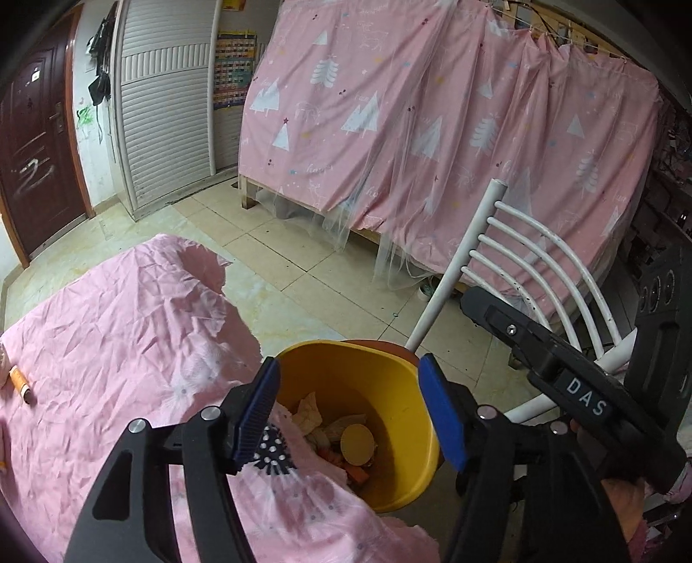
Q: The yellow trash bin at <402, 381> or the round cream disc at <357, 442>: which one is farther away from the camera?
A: the round cream disc
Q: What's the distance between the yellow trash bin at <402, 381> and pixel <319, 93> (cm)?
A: Approximately 130.3 cm.
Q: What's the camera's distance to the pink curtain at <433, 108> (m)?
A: 0.882 m.
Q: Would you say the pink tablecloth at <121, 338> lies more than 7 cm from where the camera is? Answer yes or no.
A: yes
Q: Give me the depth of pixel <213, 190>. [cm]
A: Its depth is about 181.2 cm.
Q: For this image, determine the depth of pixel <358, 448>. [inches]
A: It's roughly 15.9 in from the lens.
